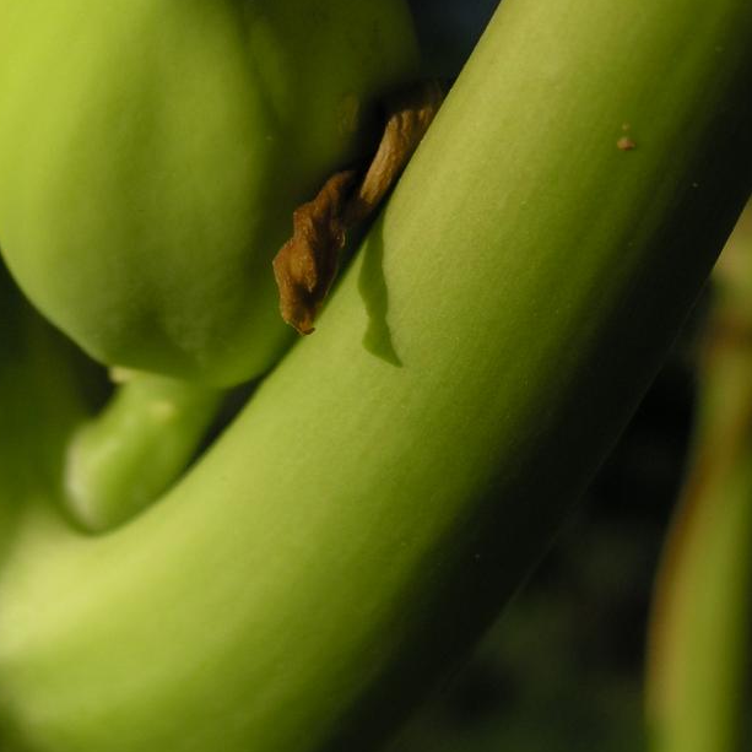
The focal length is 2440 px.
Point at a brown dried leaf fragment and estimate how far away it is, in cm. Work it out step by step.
Position in the image: (345, 210)
Edges: (279, 310), (433, 81)
Span in the image = sqrt((433 - 279)^2 + (310 - 81)^2) = 276 px
Physical span: about 2.1 cm
Depth = focal length * physical span / span in the image = 2440 * 2.1 / 276 = 18.6 cm
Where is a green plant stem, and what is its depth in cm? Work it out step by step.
Position in the image: (136, 445)
Edges: (74, 514), (194, 383)
Span in the image = sqrt((194 - 74)^2 + (514 - 383)^2) = 178 px
Physical span: about 1.6 cm
Depth = focal length * physical span / span in the image = 2440 * 1.6 / 178 = 21.9 cm
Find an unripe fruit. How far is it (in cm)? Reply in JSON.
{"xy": [174, 115], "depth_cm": 18.7}
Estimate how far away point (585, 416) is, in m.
0.176
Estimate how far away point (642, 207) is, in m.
0.169
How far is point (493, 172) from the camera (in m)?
0.172
